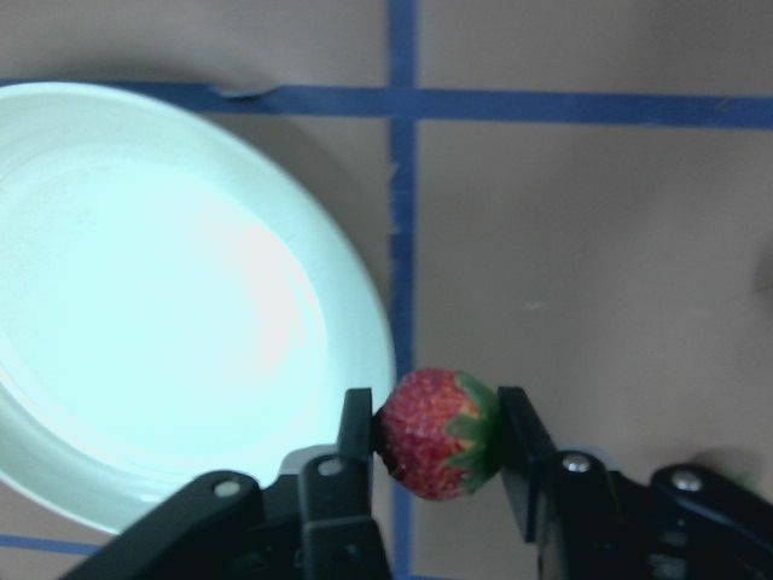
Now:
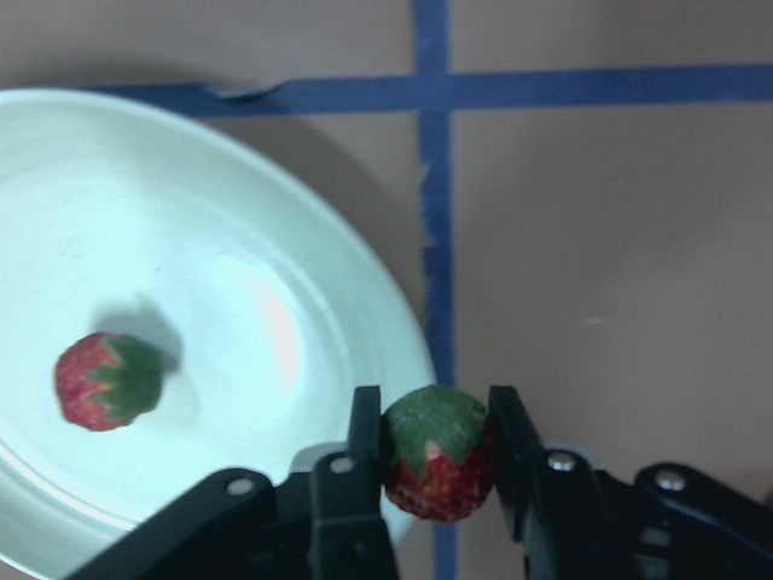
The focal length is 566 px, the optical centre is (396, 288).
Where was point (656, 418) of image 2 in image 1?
[587, 395]
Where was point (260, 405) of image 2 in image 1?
[243, 365]
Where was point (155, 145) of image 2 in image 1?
[165, 134]
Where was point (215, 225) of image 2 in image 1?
[213, 205]
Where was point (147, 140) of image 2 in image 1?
[159, 130]
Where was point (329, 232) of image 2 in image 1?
[308, 216]
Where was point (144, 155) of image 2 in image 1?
[155, 142]
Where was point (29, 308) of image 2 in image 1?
[47, 269]
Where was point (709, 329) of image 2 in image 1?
[632, 318]
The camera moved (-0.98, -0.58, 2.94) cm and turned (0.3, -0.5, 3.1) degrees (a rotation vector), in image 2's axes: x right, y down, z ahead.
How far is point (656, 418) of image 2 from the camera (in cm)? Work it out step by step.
In image 1: (587, 395)
Lens distortion: small
Corrected for the turn = (587, 395) rotated by (-0.3, 0.5, -3.1) degrees = (598, 388)
Disparity in x = 598 - 656 = -58 px
Pixels from centre = 598 - 396 = 202 px
Depth = (focal length * move right - pixels from centre * move ahead) / disparity = (566 * (-0.98) - 202 * 2.94) / (-58) = (-554.68 - 593.88) / (-58) = -1148.56 / (-58) = 19.8 cm
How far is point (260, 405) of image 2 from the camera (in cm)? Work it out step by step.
In image 1: (243, 365)
Lens distortion: small
Corrected for the turn = (243, 365) rotated by (-0.3, 0.5, -3.1) degrees = (253, 376)
Disparity in y = 376 - 405 = -29 px
Pixels from centre = 376 - 288 = 88 px
Depth = (focal length * move down - pixels from centre * move ahead) / disparity = (566 * (-0.58) - 88 * 2.94) / (-29) = (-328.28 - 258.72) / (-29) = -587 / (-29) = 20.2 cm
